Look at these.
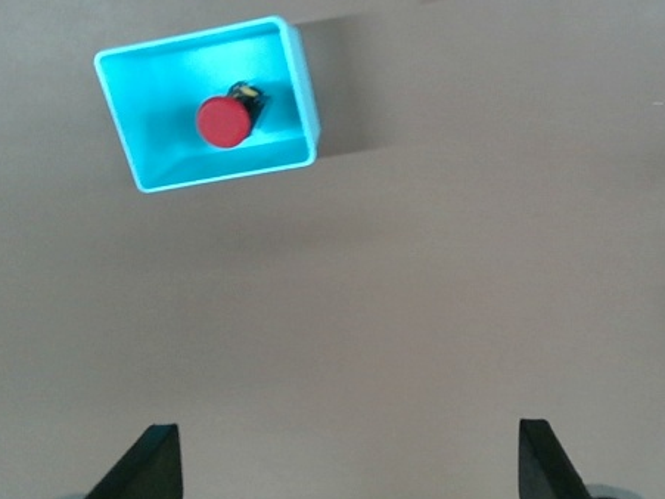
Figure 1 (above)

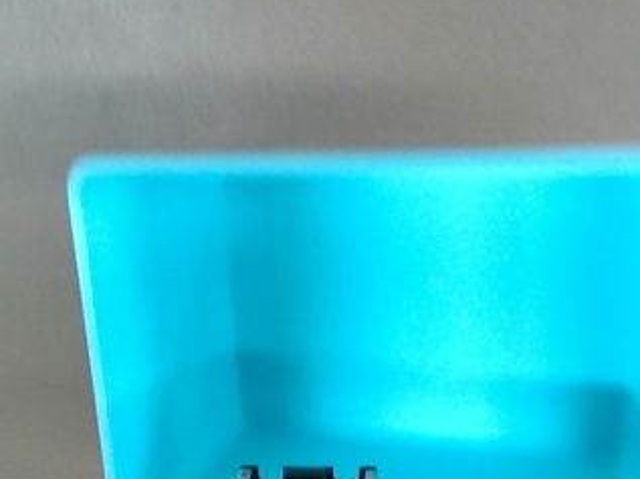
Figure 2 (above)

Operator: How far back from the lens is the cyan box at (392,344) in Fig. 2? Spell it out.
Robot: Twenty-five centimetres
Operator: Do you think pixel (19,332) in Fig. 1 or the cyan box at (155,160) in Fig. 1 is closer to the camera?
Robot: The cyan box at (155,160) in Fig. 1
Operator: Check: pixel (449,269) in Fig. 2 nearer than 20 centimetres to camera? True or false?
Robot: False
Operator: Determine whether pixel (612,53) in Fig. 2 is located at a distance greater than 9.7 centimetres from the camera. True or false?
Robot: True
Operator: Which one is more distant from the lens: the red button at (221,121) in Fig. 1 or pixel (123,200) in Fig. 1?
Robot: Pixel (123,200) in Fig. 1
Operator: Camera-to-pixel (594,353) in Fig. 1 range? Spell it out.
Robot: Fifty-four centimetres
